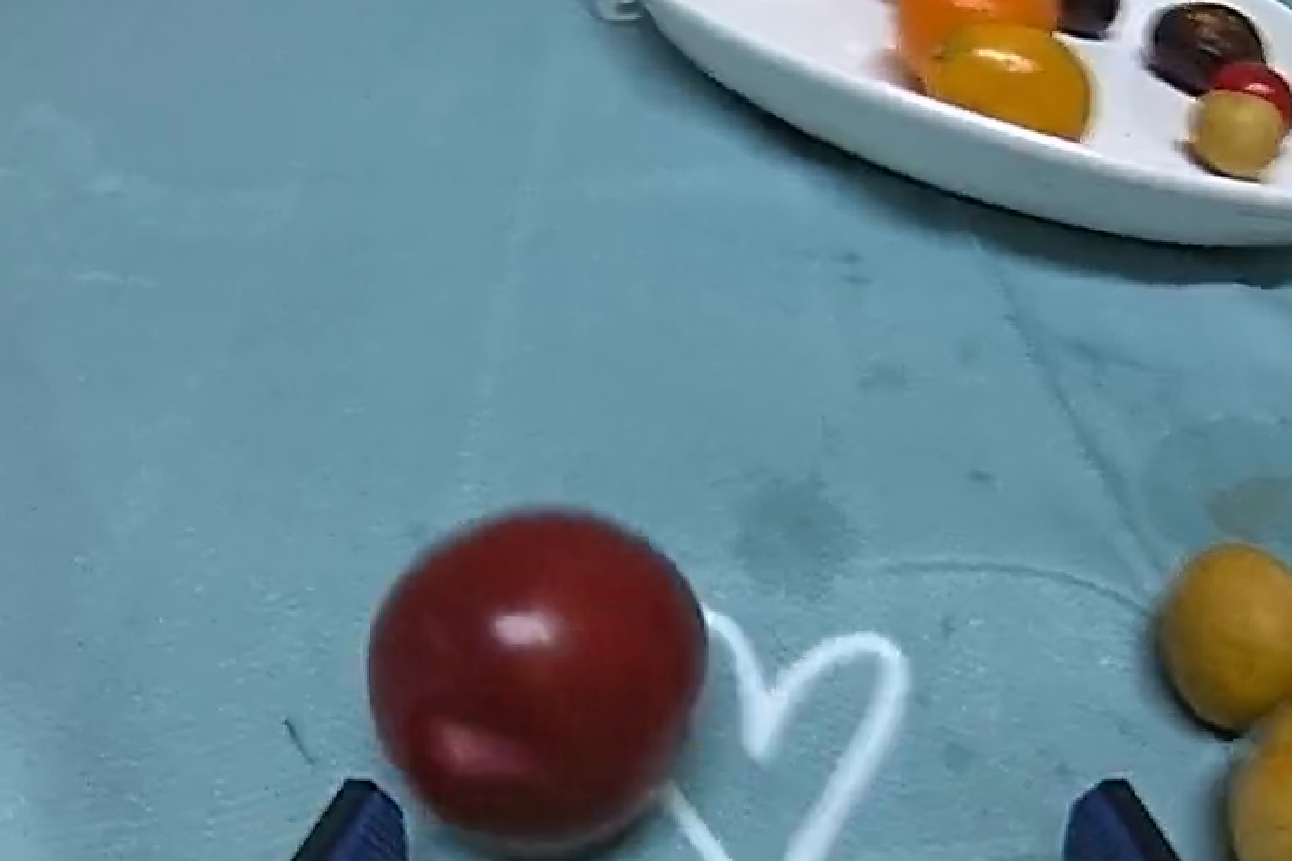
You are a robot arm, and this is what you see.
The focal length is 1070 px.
- Does nudging the small yellow fruit @ (1238, 634) on its right side, as the camera sees it, move it farther or closer, relative to the dark red plum?
= closer
- Pick the item nearer the photo's left edge: the dark red plum or the small yellow fruit @ (1238, 634)?
= the dark red plum
